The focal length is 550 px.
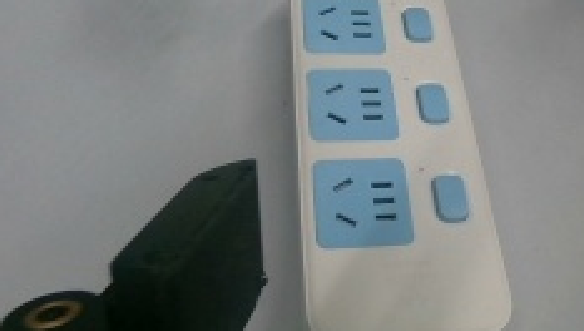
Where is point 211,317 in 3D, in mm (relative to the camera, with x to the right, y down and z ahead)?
(-11, 22, 81)

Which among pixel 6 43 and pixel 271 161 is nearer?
pixel 271 161

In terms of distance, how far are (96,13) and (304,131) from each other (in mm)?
128

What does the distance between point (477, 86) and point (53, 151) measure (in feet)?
0.619

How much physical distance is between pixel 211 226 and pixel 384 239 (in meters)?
0.116

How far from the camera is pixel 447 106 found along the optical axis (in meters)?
0.213

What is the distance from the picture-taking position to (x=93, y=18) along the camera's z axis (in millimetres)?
271

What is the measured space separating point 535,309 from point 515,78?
0.116 metres

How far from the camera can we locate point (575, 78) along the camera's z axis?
0.259 metres

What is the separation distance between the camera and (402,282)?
0.593 ft

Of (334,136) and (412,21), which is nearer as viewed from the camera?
(334,136)

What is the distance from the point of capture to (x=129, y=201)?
0.746 feet

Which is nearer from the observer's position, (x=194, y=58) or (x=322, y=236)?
(x=322, y=236)

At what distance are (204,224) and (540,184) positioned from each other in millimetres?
193

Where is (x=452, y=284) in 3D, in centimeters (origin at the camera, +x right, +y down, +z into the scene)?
(5.5, 4.1, 18.0)

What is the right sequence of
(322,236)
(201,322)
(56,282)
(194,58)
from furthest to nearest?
1. (194,58)
2. (56,282)
3. (322,236)
4. (201,322)

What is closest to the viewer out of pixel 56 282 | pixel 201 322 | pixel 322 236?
pixel 201 322

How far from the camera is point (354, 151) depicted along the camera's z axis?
0.204m

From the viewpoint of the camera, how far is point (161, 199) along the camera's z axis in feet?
0.747

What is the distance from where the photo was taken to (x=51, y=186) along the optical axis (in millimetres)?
231

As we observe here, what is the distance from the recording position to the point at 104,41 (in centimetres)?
26.5

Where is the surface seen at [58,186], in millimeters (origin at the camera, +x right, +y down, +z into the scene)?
(-89, 8, 231)

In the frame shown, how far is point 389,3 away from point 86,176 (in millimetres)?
146
